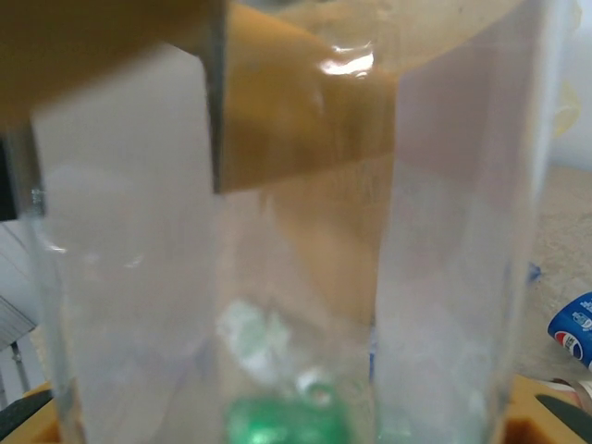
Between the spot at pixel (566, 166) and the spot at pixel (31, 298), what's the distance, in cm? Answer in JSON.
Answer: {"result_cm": 89.2}
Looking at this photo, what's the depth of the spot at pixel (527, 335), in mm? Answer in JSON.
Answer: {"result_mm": 372}
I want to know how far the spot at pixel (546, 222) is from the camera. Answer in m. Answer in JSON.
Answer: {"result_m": 0.474}
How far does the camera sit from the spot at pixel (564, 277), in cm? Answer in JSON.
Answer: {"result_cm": 40.8}
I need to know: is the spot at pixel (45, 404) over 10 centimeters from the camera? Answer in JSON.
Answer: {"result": false}
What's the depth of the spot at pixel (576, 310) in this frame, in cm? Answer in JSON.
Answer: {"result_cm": 32.2}
